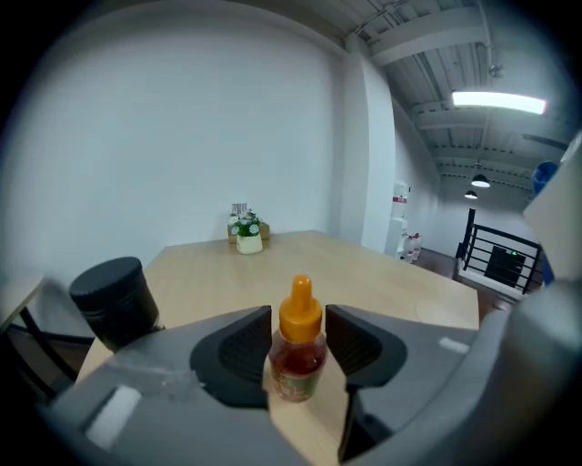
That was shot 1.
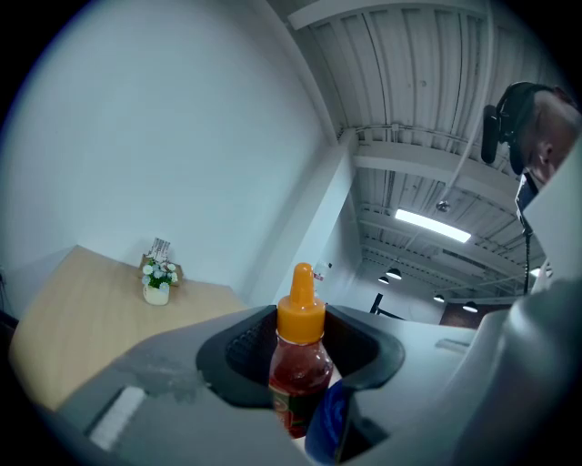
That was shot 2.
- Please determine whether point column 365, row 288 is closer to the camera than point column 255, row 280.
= no
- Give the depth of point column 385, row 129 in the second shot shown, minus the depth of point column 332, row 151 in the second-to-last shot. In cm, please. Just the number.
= 29.4
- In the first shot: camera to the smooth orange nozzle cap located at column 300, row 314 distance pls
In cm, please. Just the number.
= 9.1
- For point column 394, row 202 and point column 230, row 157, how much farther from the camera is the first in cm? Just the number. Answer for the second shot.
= 161.1
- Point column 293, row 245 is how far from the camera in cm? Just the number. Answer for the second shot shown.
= 122.6
